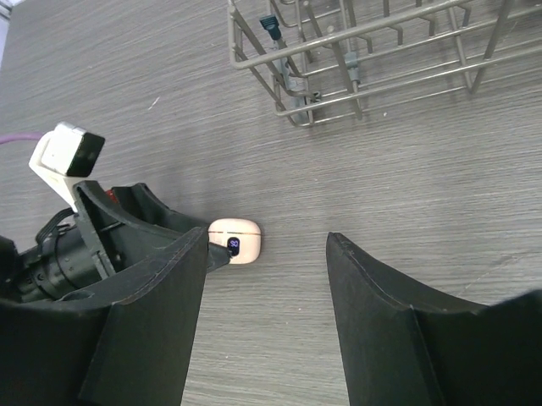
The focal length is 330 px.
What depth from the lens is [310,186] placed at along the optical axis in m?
0.335

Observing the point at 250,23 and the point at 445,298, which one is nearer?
the point at 445,298

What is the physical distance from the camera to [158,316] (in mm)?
88

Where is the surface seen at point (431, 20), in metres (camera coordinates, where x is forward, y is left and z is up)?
(0.304, -0.147, 0.169)

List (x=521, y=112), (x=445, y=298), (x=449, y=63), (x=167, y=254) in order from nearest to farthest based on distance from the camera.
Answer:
1. (x=445, y=298)
2. (x=167, y=254)
3. (x=521, y=112)
4. (x=449, y=63)

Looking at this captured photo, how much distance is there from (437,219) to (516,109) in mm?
111

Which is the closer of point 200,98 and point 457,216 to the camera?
point 457,216

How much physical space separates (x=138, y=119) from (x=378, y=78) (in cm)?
32.5

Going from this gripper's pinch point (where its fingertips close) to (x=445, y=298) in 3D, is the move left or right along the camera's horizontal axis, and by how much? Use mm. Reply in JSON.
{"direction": "right", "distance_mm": 43}

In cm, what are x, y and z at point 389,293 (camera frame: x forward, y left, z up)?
(8.0, -2.8, -2.2)

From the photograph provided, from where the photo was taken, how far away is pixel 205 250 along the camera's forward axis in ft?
0.480

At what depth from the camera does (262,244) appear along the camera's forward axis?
0.344 meters

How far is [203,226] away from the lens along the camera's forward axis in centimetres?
35.2

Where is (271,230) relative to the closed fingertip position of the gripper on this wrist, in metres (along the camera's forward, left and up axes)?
(0.194, -0.002, -0.011)

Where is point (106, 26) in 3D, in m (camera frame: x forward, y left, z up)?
(0.548, 0.277, 0.294)

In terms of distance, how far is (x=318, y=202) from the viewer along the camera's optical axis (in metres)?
0.328

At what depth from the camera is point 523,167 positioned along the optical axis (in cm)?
26.2

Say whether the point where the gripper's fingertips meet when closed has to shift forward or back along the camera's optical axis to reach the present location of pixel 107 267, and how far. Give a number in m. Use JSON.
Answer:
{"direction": "forward", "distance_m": 0.084}

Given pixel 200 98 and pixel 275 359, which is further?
pixel 200 98

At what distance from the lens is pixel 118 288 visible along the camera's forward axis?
0.273 feet

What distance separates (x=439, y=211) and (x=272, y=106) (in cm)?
20.6

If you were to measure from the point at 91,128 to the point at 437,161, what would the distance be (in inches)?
18.94

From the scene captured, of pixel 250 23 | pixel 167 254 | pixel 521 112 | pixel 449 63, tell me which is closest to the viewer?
pixel 167 254

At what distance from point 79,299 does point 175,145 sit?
1.221ft

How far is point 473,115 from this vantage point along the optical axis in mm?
285

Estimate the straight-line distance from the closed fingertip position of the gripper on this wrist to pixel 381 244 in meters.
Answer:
0.178

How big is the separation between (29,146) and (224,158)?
16.14 inches
